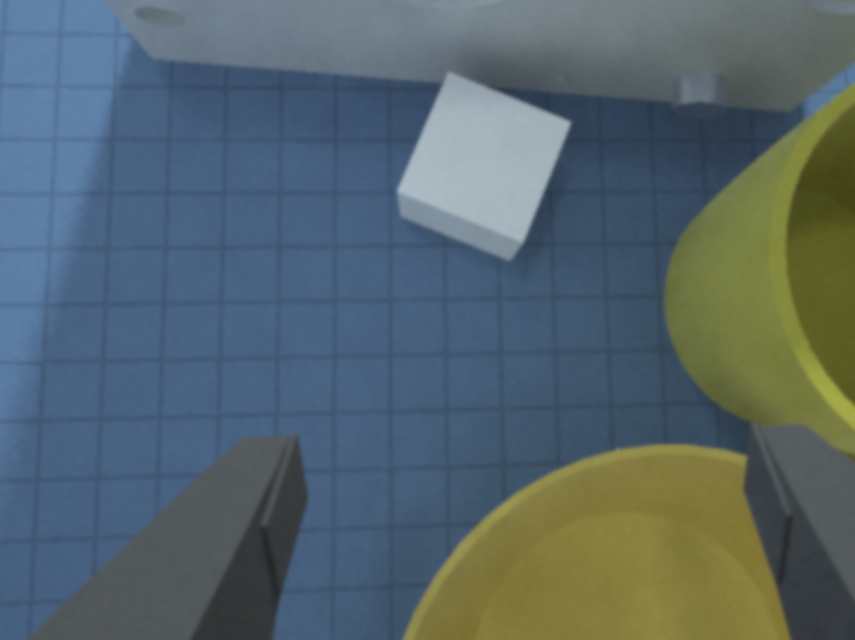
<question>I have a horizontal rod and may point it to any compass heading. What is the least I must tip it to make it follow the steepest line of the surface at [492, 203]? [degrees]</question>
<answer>Around 0 deg</answer>
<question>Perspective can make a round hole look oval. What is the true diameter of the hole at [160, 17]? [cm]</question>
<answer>Around 1.4 centimetres</answer>
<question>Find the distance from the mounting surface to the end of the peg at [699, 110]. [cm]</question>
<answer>Around 1.0 centimetres</answer>
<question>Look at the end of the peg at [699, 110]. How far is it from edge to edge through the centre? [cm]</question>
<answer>Around 1.7 centimetres</answer>
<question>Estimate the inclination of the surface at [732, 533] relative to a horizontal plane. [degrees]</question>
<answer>Around 65 deg</answer>
